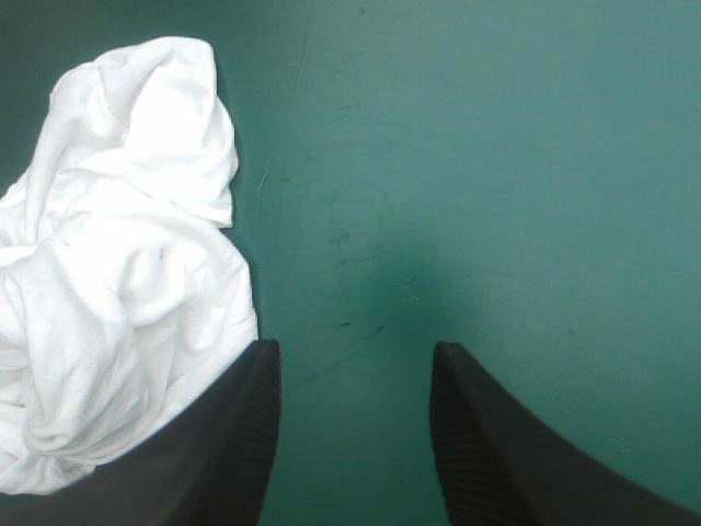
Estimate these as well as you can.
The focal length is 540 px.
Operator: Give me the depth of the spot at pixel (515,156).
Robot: 29.7 cm.
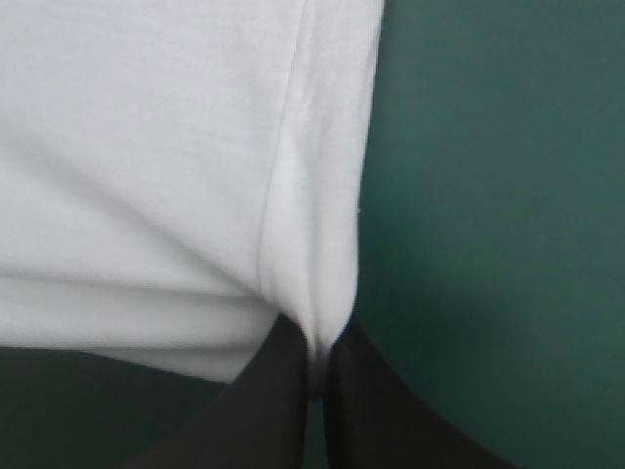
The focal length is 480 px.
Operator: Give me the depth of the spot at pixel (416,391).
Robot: 17.1 cm.
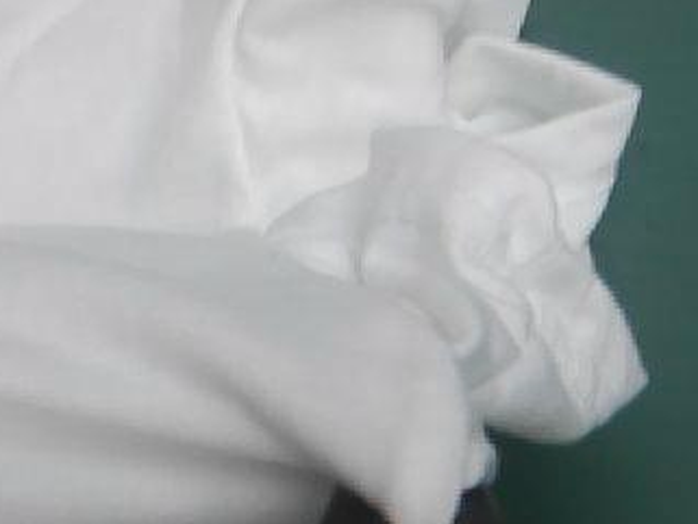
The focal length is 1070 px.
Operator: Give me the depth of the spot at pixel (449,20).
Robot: 24.8 cm.
